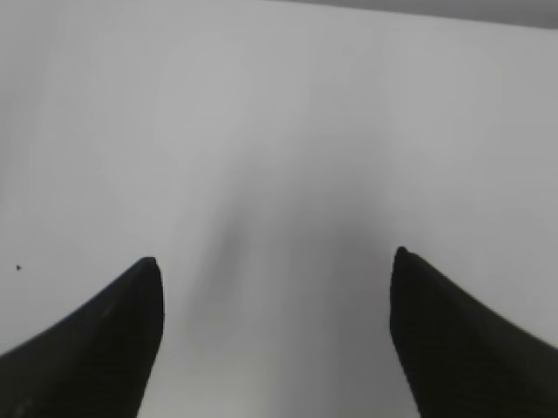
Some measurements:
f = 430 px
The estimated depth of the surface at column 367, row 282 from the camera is 20.2 centimetres.
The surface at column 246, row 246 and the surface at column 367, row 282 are 6.0 centimetres apart.
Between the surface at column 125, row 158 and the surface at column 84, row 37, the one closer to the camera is the surface at column 125, row 158.
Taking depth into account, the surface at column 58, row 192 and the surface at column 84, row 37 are 10.9 centimetres apart.
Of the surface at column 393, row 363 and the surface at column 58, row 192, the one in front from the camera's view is the surface at column 393, row 363.
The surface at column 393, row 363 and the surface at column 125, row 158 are 16.5 centimetres apart.
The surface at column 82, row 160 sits 22.5 centimetres from the camera.
